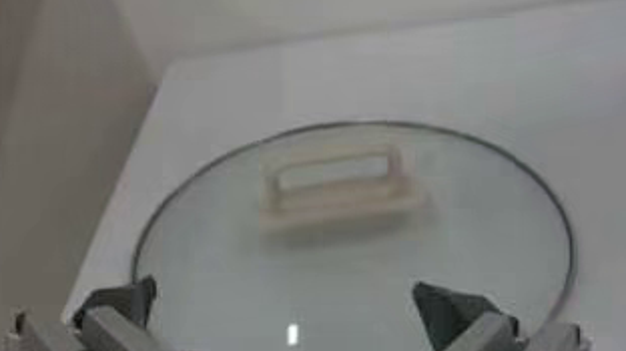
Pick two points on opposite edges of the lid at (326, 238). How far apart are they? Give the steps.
Actual span ≈ 28.3 cm
Endpoints: (143, 238), (572, 238)
Span in the image = 572 - 143 = 429 px
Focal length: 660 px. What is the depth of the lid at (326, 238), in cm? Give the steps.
Depth = focal length × actual span / span in the image = 660 × 28.3 / 429 = 43.5 cm
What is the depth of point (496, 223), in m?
0.423
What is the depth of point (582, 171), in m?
0.453
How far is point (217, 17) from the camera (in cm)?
73.5
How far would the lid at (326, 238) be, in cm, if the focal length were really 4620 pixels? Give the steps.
Depth = focal length × actual span / span in the image = 4620 × 28.3 / 429 = 304.8 cm
